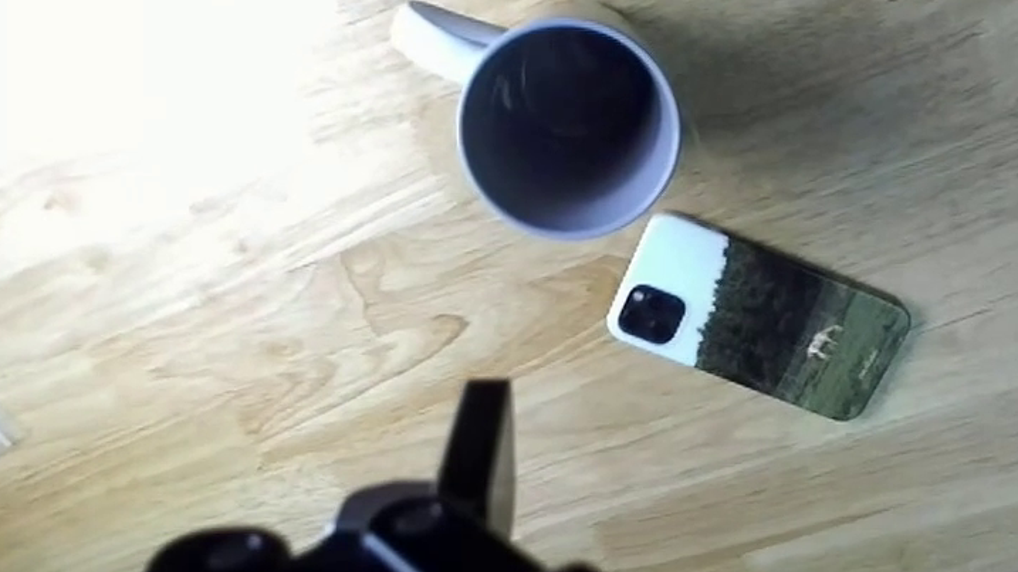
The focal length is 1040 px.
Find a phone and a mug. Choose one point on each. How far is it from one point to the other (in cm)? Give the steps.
Phone: pixel (760, 317), depth ≈ 54.6 cm
Mug: pixel (570, 127), depth ≈ 51.4 cm
Offset across the image ≈ 13.7 cm
Depth offset = 54.6 − 51.4 = 3.2 cm
Straight-line distance = √(offset across the image² + depth offset²) = √(13.7² + 3.2²) = 14.1 cm
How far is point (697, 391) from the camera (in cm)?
57.3
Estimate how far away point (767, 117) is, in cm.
51.5
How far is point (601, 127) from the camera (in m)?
0.514
